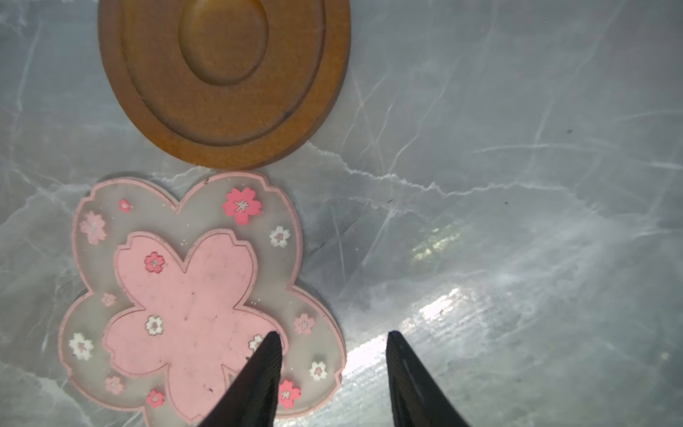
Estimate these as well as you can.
<question>What is the separation between the fingertips and the pink flower coaster at (x=196, y=295) in centimeters? Tell me briefly.</question>
<answer>Around 7.6 cm, I'd say.</answer>
<question>Should the hand be moved left or right to match up with the wooden coaster at (x=221, y=77)? Tell me briefly.</question>
<answer>Confirmed: left.</answer>
<question>How much do I need to move up or down, in my own frame, to center the gripper on the wooden coaster at (x=221, y=77) in centimeters? Tell me briefly.</question>
<answer>Looks like 8.8 cm up.</answer>
<question>Project the fingertip-to-wooden coaster at (x=221, y=77) vector onto the approach axis: how long is it in centimeters? Tell me briefly.</question>
<answer>Close to 5.7 cm.</answer>
